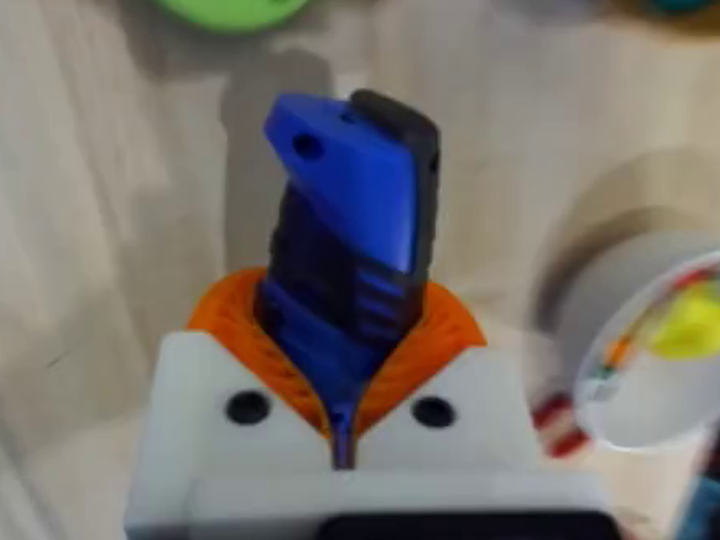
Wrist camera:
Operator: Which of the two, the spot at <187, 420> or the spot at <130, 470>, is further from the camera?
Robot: The spot at <130, 470>.
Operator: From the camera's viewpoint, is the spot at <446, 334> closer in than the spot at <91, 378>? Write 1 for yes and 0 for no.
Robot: 1
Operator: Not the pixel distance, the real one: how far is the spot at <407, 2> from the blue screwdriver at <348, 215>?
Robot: 16.7 centimetres.
